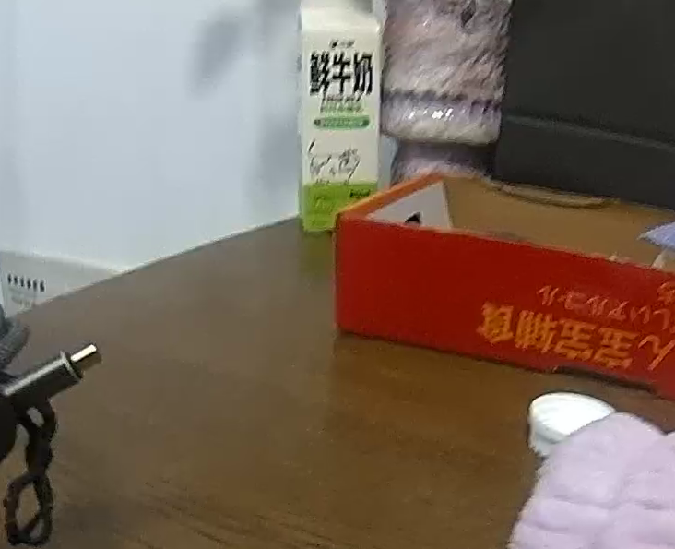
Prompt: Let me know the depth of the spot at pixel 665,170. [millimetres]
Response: Roughly 530 mm from the viewpoint.

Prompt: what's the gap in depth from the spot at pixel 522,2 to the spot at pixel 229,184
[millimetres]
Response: The spot at pixel 229,184 is farther by 353 mm.

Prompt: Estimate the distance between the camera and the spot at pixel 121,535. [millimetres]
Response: It's about 220 mm away.

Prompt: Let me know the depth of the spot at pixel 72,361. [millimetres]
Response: I'd say 163 mm.

